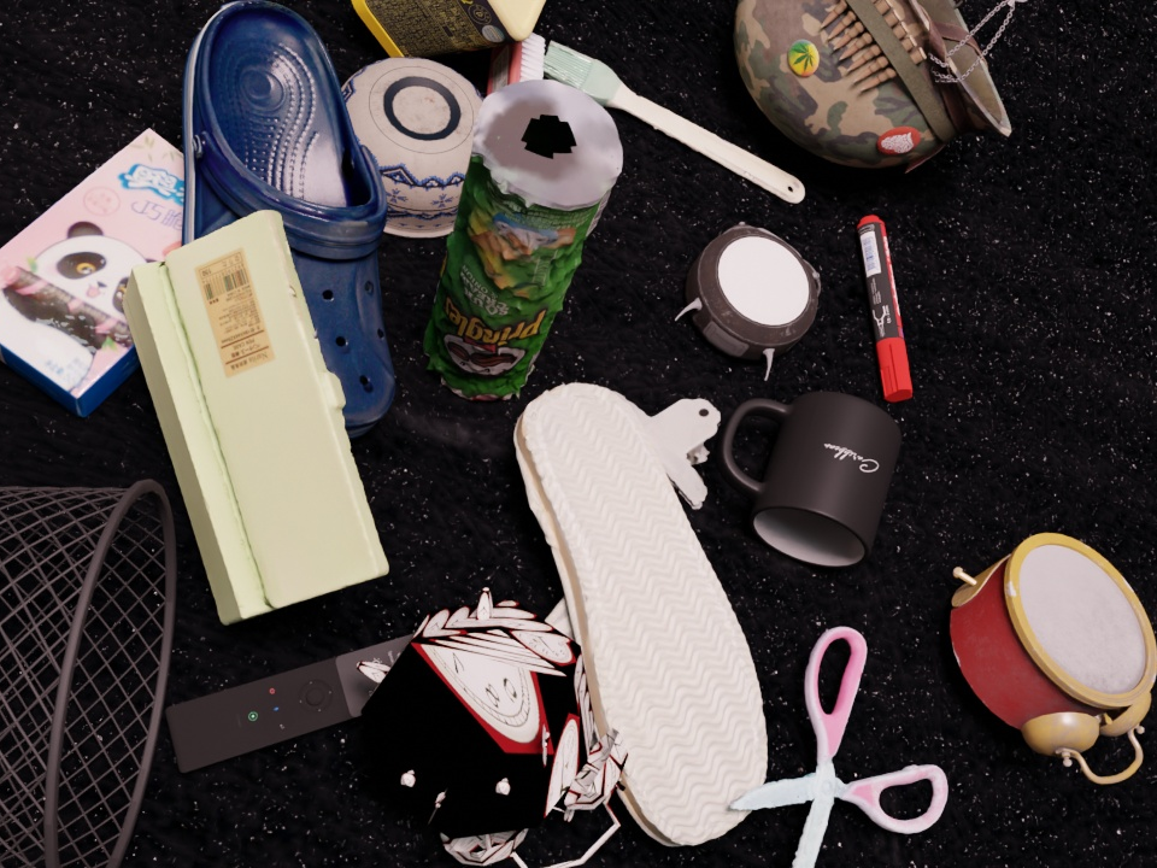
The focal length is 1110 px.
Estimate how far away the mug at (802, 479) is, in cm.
70.8
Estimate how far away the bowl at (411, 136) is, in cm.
70.5
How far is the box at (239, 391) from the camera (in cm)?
55.3
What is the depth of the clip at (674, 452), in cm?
70.5
